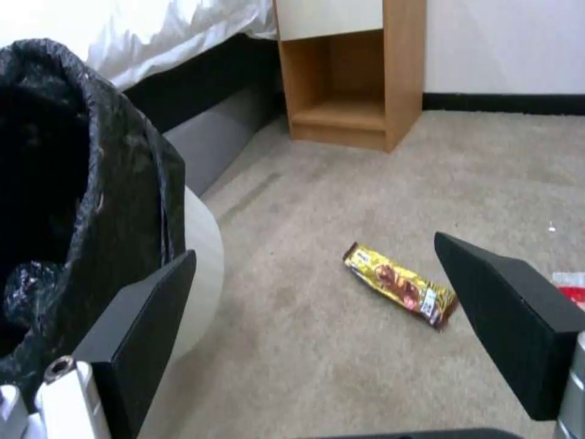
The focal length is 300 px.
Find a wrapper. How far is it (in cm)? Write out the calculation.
Position in the image: (400, 285)
Edge pixels: (388, 298), (407, 268)
Size in the image = √((407 − 388)² + (298 − 268)²) = 36 px
Physical size ≈ 6.6 cm
Distance = focal length × physical size ÷ size in the image = 300 × 6.6 ÷ 36 = 55.0 cm
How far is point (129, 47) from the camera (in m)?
0.67
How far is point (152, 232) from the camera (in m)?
0.28
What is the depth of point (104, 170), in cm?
23.5
